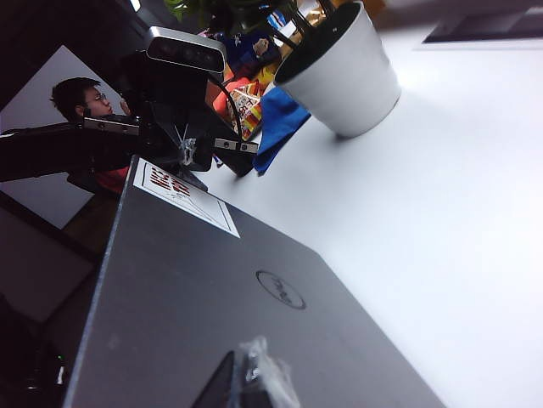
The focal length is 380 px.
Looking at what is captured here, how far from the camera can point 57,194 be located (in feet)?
9.185

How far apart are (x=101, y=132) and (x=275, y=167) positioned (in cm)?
34.3

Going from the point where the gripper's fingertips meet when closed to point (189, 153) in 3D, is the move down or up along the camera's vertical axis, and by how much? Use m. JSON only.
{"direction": "up", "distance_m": 0.080}

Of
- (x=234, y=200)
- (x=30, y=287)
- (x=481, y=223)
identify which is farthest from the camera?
(x=30, y=287)

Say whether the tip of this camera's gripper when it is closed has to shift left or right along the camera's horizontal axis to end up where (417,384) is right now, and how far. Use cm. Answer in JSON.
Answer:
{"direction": "right", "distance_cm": 10.3}

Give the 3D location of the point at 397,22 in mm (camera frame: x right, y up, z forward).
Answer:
(239, 355, 765)

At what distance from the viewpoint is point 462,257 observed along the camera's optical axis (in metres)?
0.322

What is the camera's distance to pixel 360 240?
422mm

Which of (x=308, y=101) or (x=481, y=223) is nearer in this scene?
(x=481, y=223)

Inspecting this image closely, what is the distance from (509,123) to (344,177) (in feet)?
0.670

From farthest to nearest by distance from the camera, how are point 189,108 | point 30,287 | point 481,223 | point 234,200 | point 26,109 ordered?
point 26,109, point 30,287, point 234,200, point 189,108, point 481,223

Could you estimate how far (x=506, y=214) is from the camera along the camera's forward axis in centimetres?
31.9

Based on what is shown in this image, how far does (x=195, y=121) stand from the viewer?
0.377 m

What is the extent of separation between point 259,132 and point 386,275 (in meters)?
0.624

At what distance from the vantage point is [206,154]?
38.2cm

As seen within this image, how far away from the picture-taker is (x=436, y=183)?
15.68 inches

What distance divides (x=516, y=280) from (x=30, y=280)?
2618 millimetres

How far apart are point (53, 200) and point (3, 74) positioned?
1233 millimetres

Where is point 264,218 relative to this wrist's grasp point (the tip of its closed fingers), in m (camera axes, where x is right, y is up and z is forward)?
(-0.010, 0.013, 0.520)

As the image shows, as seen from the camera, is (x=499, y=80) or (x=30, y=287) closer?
(x=499, y=80)

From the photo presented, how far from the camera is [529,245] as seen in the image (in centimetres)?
28.9

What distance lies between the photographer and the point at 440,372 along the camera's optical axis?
27.4 centimetres

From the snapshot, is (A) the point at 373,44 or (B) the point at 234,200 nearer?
(A) the point at 373,44

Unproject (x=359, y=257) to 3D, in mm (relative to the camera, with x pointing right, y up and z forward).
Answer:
(87, -57, 406)

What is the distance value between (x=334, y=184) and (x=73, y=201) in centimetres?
280.2

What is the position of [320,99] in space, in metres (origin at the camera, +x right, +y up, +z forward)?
(0.061, 0.143, 0.534)

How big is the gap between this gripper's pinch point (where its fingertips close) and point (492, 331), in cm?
24.1
